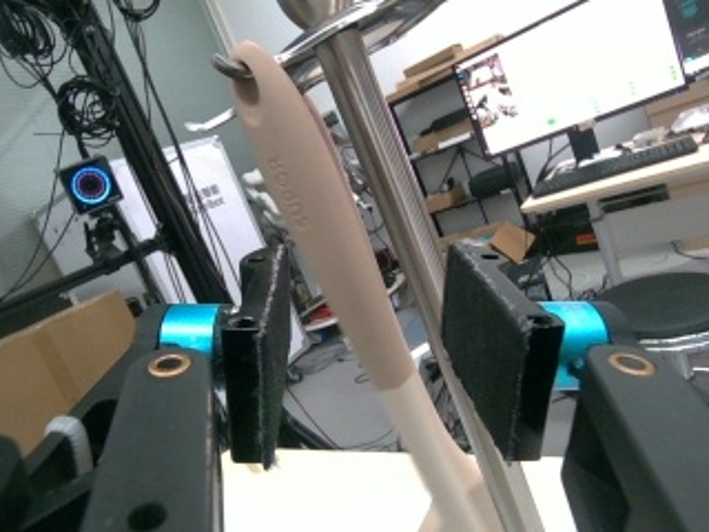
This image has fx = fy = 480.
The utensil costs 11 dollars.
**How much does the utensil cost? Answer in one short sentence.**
The utensil costs 11 dollars.

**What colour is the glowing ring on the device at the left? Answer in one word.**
Blue

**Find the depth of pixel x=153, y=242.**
Approximately 140 cm

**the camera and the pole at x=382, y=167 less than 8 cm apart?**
Nope

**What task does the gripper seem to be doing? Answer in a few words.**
Grasping a hanging utensil

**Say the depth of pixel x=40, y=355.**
Approximately 169 cm

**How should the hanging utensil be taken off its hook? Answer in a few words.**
Grip the handle, lift it off

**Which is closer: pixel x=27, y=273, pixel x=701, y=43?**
Pixel x=701, y=43

